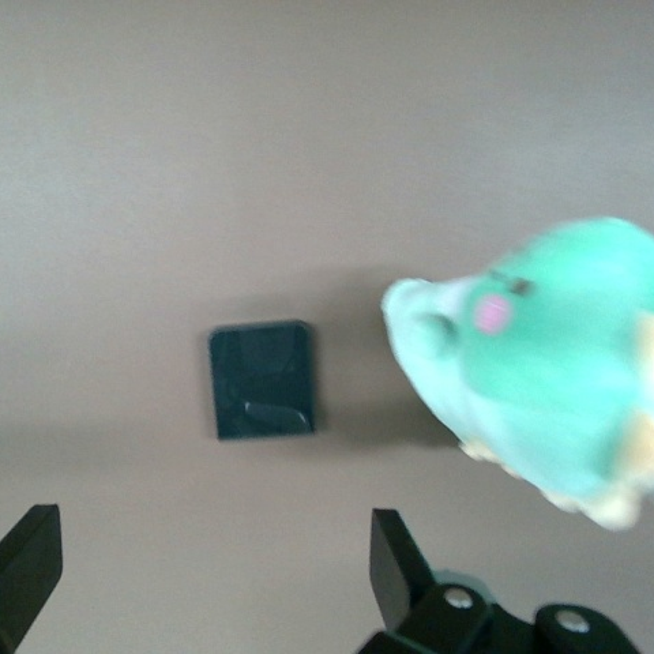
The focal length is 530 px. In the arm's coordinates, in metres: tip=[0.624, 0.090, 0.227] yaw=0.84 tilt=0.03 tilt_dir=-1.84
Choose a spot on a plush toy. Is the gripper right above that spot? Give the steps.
Plush toy: pixel (547, 357)
Where the gripper would land: (246, 373)
Offset right in the image ≈ 0.127 m
Offset up in the image ≈ 0.039 m
Image right, in the arm's axes = (cos(yaw), sin(yaw)) = (cos(0.84), sin(0.84)) = (0.667, 0.745)
Image up, in the arm's axes = (-sin(yaw), cos(yaw)) = (-0.745, 0.667)
Move = offset right × image right + offset up × image up = 0.127 × (0.667, 0.745) + 0.039 × (-0.745, 0.667) = (0.056, 0.121) m
Goal = tip + move = (0.624, 0.090) + (0.056, 0.121) = (0.680, 0.211) m
Length of the move = √(0.056² + 0.121²) = 0.133 m
Lined up (within 0.02 m)? 0.133 ≥ 0.02, so no
